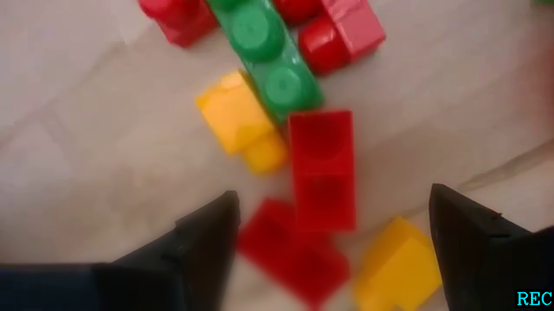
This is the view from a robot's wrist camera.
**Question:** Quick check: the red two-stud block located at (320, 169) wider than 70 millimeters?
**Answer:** No.

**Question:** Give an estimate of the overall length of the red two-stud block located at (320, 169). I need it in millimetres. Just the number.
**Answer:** 63

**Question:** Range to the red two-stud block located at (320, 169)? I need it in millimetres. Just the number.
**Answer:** 146

